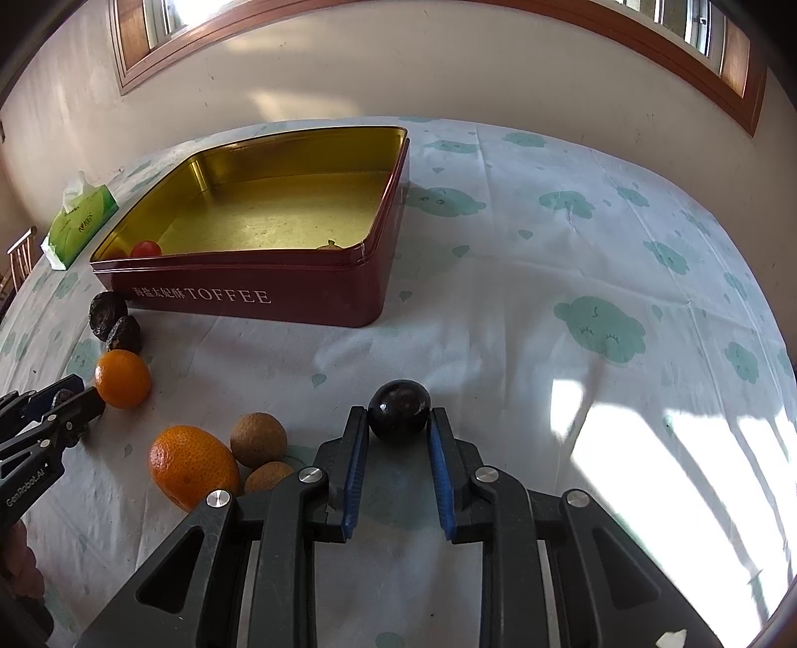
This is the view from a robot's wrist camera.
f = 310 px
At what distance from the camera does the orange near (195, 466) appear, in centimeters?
8.6

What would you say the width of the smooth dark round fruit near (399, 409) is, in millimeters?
23

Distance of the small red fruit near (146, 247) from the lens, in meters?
0.179

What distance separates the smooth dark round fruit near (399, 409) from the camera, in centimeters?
11.1

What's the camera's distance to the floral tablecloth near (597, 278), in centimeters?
17.9

